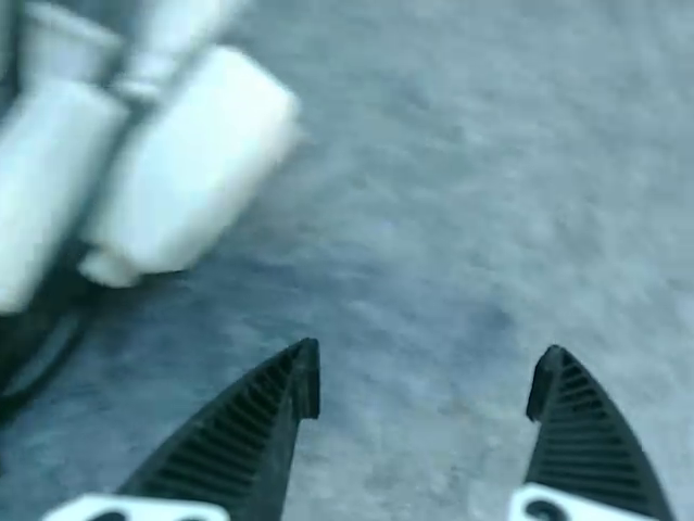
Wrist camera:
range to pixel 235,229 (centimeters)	12.7
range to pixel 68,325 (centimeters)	12.5
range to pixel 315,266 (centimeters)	12.7
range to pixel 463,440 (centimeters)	12.7
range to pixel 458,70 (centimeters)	13.0
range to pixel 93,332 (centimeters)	12.6
